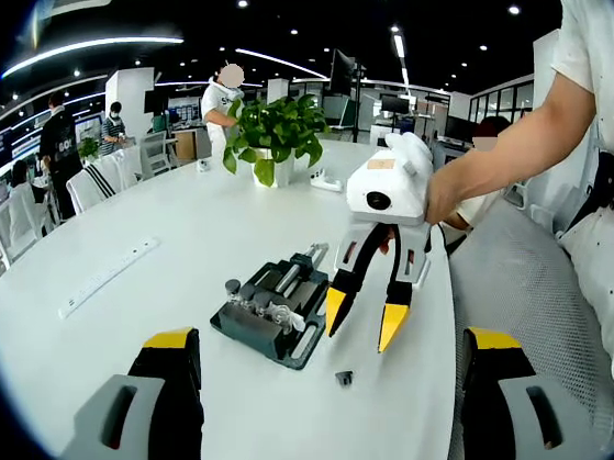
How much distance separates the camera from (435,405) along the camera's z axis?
16.3 cm

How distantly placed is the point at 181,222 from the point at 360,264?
0.474 m

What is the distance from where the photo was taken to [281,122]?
61.6cm

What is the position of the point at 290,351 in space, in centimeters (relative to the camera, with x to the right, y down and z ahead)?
(-2.1, 13.8, 23.6)

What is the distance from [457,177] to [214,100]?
151.2 cm

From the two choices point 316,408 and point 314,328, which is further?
point 314,328

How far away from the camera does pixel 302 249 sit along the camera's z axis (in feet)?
1.405

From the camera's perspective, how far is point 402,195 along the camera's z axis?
7.29 inches

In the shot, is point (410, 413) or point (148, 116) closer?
point (410, 413)

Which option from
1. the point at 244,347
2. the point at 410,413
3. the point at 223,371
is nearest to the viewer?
the point at 410,413

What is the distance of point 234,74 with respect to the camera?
4.121ft

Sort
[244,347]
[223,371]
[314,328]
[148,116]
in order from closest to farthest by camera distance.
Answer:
[223,371] → [244,347] → [314,328] → [148,116]

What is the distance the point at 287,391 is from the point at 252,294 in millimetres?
113

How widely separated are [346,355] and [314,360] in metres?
0.038

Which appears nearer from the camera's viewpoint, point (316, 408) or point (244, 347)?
point (316, 408)

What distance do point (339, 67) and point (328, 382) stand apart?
1994 mm

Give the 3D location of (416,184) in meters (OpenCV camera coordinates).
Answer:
(0.100, -0.042, 0.191)

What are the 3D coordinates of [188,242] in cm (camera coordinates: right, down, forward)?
(-25.2, 2.5, 44.2)

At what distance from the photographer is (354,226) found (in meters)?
0.254

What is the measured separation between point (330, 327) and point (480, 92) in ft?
19.757

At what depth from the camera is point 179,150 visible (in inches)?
158.91

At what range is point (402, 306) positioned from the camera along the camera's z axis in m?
0.189

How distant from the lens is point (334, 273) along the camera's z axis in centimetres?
36.7
